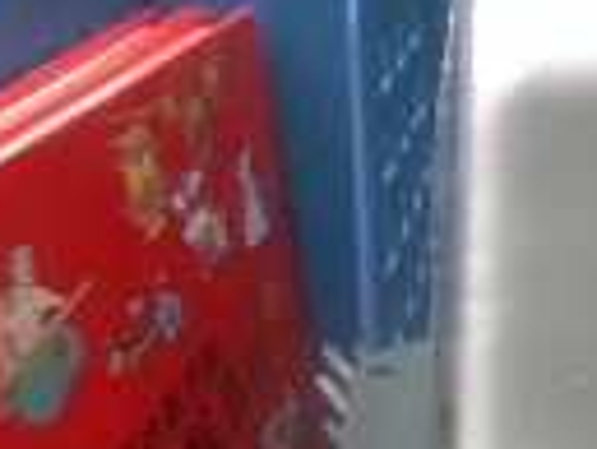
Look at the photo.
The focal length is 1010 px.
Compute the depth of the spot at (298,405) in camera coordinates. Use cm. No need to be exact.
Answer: 32 centimeters
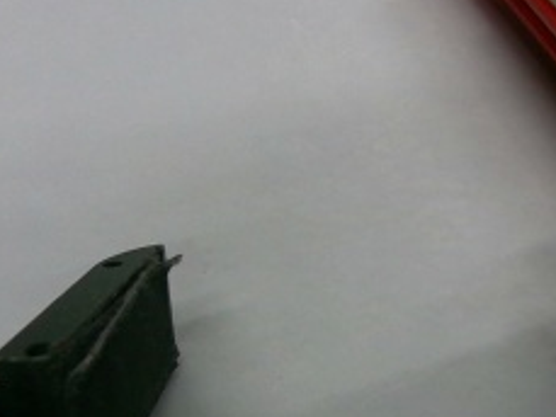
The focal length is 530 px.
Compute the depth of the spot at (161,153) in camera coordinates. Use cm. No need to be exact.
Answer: 13 centimeters
